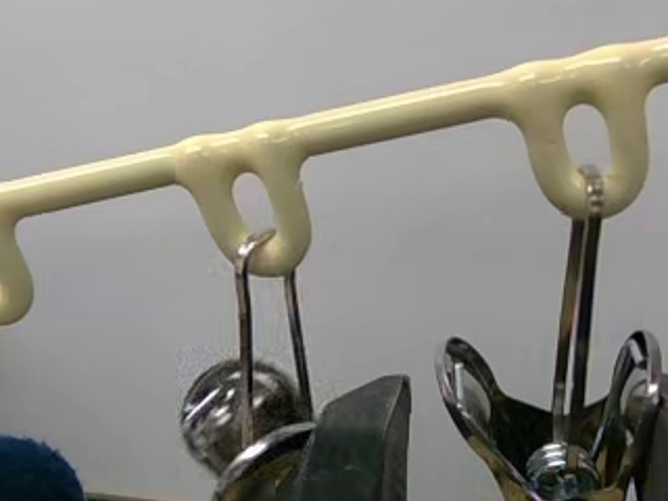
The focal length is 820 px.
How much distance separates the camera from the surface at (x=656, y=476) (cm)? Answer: It's roughly 8.7 cm from the lens.
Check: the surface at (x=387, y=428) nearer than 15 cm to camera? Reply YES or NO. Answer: YES.
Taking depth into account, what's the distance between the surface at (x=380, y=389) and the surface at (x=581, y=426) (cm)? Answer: I'd say 2.8 cm.
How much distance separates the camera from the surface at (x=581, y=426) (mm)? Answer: 100 mm, roughly.
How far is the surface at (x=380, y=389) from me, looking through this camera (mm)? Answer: 91 mm, roughly.
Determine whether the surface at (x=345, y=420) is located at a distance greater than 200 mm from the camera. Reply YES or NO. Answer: NO.
